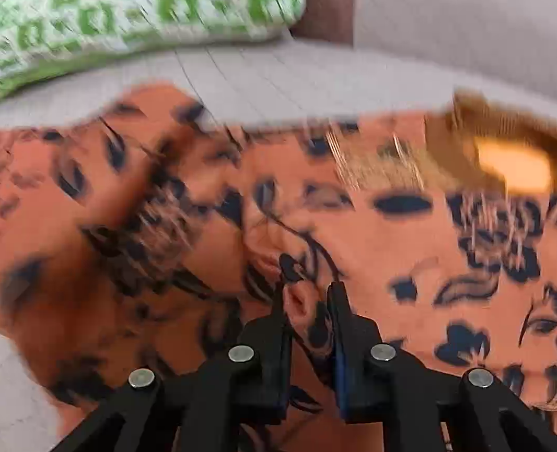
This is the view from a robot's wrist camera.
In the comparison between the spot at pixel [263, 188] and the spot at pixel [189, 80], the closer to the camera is the spot at pixel [263, 188].
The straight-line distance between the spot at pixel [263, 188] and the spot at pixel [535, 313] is 17.0 cm.
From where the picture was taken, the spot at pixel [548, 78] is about 30.7 cm away.
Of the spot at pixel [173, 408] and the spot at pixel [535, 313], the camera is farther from the spot at pixel [535, 313].
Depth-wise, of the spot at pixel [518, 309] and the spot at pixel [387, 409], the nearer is the spot at pixel [387, 409].
